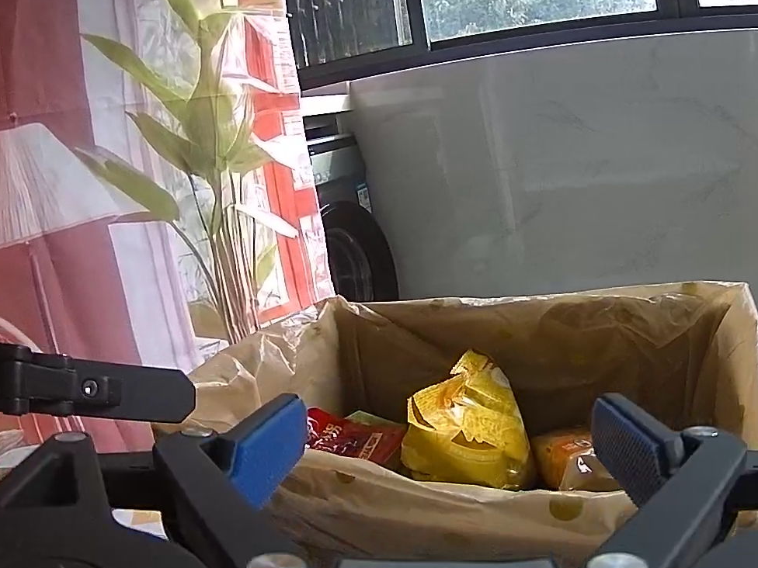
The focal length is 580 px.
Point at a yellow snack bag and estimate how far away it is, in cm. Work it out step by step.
Position in the image: (465, 425)
Edge pixels: (406, 410), (522, 424)
Size in pixels = sqrt((522 - 406)^2 + (424 - 410)^2) = 117 px
Actual size: about 7.1 cm
Depth = focal length * actual size / size in pixels = 580 * 7.1 / 117 = 35.2 cm
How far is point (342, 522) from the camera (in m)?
0.214
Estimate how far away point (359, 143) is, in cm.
158.8
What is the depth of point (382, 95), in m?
1.551
